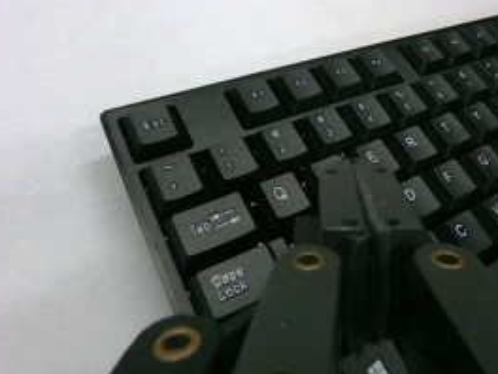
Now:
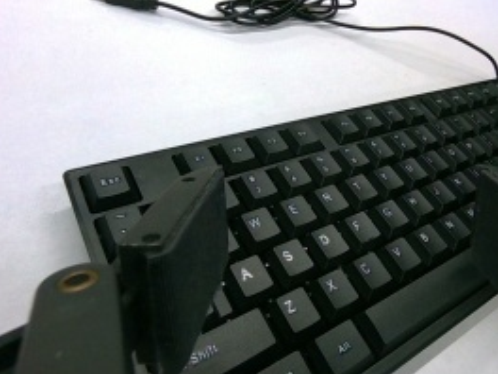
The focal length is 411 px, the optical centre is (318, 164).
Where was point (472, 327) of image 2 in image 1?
out of view
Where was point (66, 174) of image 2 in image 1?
[104, 116]
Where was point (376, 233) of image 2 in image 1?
[471, 186]
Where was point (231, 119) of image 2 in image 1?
[287, 46]
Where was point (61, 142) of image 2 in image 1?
[97, 76]
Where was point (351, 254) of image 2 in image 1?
[443, 212]
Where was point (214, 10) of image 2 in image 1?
out of view
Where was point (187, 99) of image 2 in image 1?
[236, 21]
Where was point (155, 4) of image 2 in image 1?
out of view
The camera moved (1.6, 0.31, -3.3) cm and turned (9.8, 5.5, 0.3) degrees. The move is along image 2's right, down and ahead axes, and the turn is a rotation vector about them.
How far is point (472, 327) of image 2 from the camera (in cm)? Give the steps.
Same point in image 1: out of view, so can't triangulate
Depth ≈ 19.0 cm
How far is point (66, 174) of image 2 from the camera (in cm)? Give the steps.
Same point in image 1: (104, 116)
Lens distortion: small
With the camera's turn undone = (104, 116) rotated by (-9.8, -5.5, -0.3) degrees = (52, 187)
Shift in x = 52 - 66 = -14 px
Pixels from centre = 52 - 318 = -266 px
Depth = (focal length · move right - pixels from centre · move ahead) / shift = (411 · 1.6 - (-266) · (-3.3)) / (-14) = (657.6 - 877.8) / (-14) = -220.2 / (-14) = 15.7 cm
